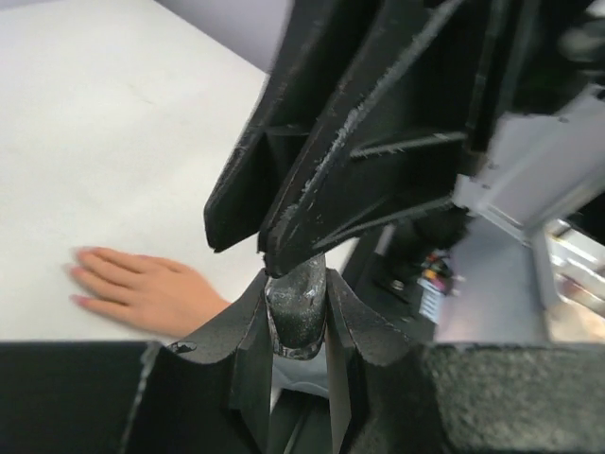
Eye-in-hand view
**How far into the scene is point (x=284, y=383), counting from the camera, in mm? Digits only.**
378

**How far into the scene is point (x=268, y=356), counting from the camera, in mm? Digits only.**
112

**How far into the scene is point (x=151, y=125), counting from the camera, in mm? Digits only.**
582

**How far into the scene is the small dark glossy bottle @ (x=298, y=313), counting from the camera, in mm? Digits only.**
108

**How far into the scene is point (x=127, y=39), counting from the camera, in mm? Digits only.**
693

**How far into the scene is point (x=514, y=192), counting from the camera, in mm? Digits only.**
788

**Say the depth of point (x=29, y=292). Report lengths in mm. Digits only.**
372

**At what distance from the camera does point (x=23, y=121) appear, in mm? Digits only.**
492

